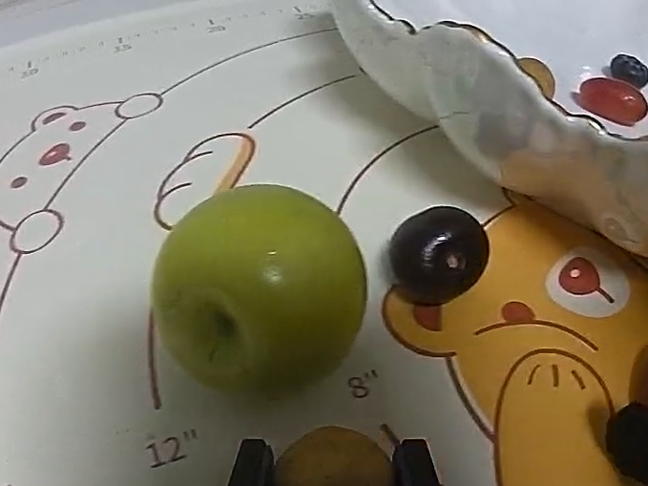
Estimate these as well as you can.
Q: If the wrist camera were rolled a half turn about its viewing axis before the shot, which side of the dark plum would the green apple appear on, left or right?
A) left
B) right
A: B
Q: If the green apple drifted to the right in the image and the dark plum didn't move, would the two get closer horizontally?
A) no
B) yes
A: B
